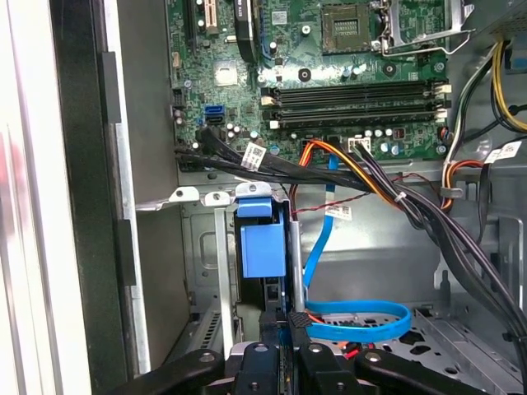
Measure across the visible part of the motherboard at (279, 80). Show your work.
True size ≈ 24.1 cm
Edges: (171, 80), (446, 80)
Apparent size = 446 - 171 = 275 px
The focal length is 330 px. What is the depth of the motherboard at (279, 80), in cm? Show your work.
Depth = focal length * true size / apparent size = 330 * 24.1 / 275 = 28.9 cm
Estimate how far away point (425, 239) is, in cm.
31.6
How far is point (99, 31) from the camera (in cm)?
14.4
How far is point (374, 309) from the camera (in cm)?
20.0
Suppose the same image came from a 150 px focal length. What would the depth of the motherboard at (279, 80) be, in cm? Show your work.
Depth = focal length * true size / apparent size = 150 * 24.1 / 275 = 13.1 cm
